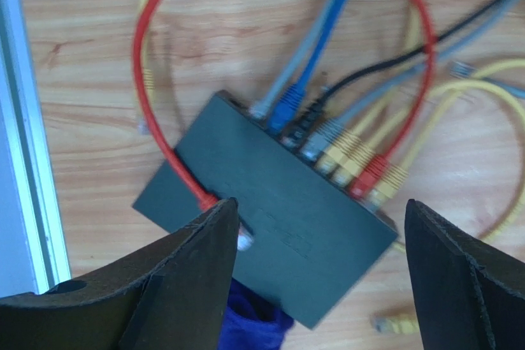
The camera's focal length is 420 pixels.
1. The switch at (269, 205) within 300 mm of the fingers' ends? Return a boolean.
true
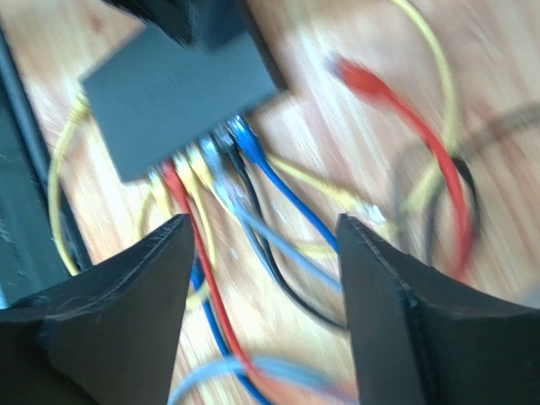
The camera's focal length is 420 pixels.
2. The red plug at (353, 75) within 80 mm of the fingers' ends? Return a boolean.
false
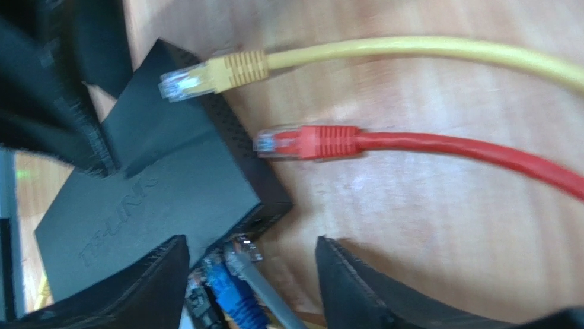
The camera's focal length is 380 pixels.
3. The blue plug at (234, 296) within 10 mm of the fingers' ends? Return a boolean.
false
